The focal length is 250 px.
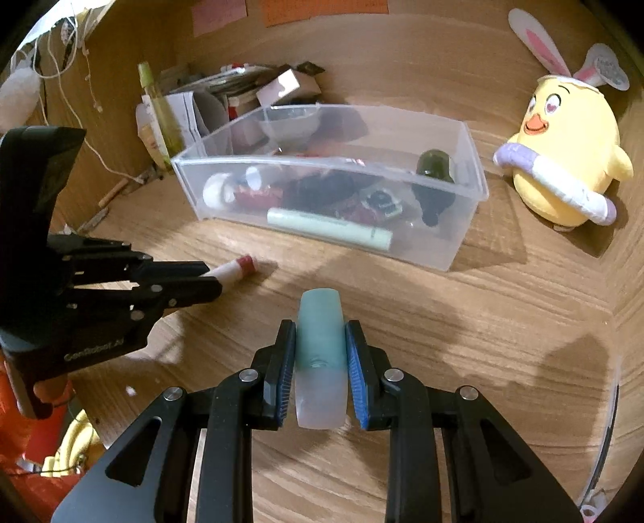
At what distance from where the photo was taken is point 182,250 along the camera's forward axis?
0.726 feet

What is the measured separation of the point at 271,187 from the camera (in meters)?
0.178

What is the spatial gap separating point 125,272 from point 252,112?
0.244m

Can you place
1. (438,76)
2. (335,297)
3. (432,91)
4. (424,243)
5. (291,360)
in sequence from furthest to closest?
(432,91) → (438,76) → (424,243) → (335,297) → (291,360)

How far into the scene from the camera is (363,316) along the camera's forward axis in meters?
0.156

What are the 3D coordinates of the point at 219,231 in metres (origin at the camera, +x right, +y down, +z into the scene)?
(-0.098, -0.035, 0.232)

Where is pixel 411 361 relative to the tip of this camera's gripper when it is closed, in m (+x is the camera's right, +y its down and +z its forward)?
(0.054, 0.019, 0.002)

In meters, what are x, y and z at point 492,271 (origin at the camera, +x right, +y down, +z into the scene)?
(0.139, 0.004, 0.163)

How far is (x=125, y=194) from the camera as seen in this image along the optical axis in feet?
1.177

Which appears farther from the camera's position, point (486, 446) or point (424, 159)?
point (424, 159)

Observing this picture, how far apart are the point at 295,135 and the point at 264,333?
261 millimetres

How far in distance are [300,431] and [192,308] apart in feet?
0.394

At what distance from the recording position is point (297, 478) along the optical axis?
0.094 meters

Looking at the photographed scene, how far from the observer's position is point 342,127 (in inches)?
10.34

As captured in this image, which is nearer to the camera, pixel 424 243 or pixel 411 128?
pixel 424 243

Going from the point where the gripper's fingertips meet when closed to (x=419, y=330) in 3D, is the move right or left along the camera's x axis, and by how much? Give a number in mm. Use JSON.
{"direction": "right", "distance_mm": 63}

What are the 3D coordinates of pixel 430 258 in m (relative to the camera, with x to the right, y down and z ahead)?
(0.082, -0.006, 0.167)

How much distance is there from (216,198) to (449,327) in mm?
221

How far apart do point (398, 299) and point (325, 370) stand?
8.4 centimetres

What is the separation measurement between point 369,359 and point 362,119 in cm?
26.0

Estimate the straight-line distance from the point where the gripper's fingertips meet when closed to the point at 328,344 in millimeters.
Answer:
23

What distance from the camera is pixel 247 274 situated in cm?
18.5

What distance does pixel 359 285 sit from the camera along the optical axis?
17.2 cm

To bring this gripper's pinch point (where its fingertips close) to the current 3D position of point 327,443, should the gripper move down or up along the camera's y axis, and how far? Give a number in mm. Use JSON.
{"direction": "down", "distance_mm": 56}

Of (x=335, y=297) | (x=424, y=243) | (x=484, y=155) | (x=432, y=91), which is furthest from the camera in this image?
(x=484, y=155)

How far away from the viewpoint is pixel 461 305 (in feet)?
0.489

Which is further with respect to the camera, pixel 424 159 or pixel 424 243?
pixel 424 159
